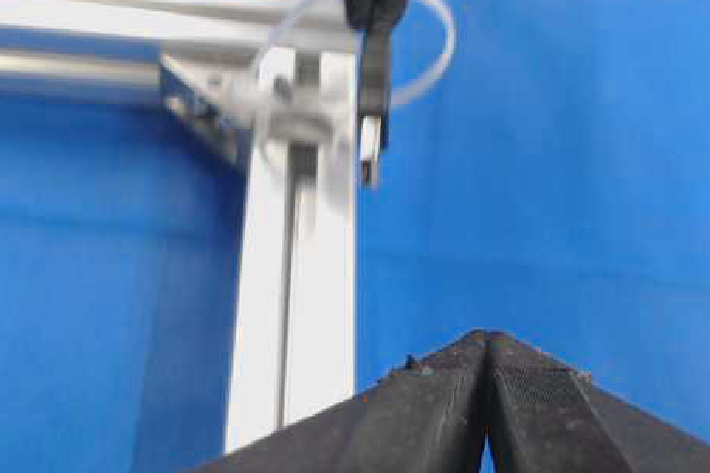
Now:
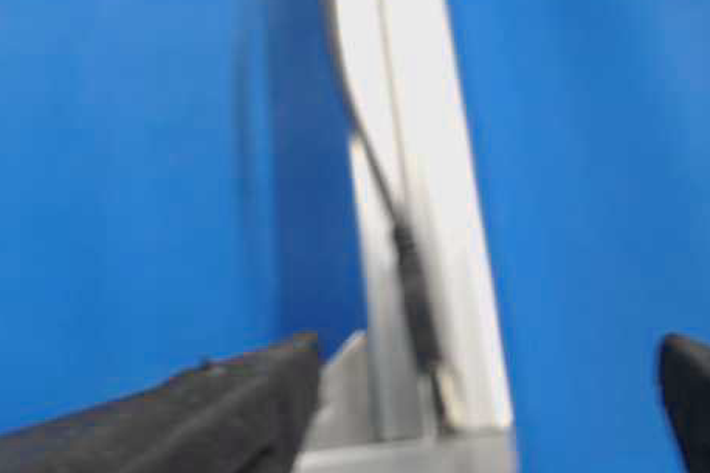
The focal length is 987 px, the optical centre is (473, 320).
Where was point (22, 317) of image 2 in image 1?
out of view
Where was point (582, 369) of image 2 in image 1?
out of view
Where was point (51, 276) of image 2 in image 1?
out of view
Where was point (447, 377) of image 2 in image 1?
out of view
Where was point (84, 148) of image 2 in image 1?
out of view
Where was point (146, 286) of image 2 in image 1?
out of view
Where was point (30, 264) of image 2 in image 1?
out of view
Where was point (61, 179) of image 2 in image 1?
out of view
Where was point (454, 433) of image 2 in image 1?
out of view
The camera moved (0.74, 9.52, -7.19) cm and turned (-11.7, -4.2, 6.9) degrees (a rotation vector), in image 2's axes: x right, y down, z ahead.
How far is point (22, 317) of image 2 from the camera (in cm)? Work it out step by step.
In image 1: out of view, so can't triangulate
Depth by eye ≈ 26.1 cm
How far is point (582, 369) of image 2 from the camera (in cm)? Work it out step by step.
In image 1: out of view, so can't triangulate
Depth by eye ≈ 26.7 cm
